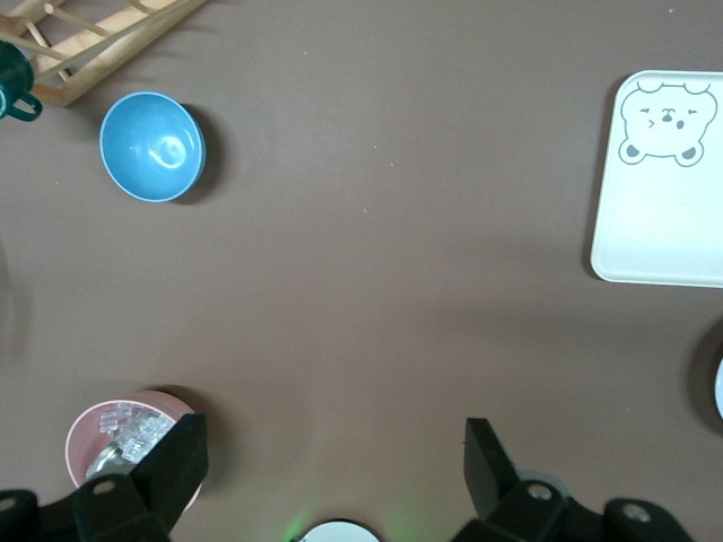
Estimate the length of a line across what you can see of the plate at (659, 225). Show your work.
Actual size ≈ 27.2 cm
Edge pixels: (656, 71), (656, 283)
Size in the image = 283 − 71 = 212 px
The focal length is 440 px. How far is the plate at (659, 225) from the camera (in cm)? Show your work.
Distance = focal length × actual size ÷ size in the image = 440 × 27.2 ÷ 212 = 56.5 cm
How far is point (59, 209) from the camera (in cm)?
63.1
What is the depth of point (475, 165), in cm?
57.9
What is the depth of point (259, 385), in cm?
66.7
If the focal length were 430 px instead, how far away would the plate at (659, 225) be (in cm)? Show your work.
Distance = focal length × actual size ÷ size in the image = 430 × 27.2 ÷ 212 = 55.2 cm
